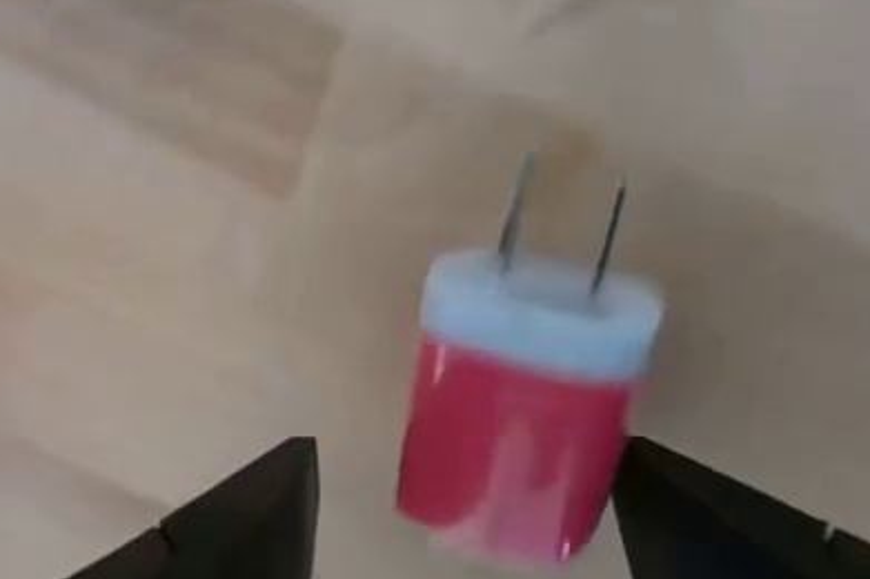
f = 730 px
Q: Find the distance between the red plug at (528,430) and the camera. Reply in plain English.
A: Relative to the camera, the red plug at (528,430) sits at a depth of 3.6 in.
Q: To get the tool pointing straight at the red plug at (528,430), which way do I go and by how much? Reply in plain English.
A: Aiming the tool tip at the red plug at (528,430) without moving forward requires 0.3 in to the right and 0.5 in up.
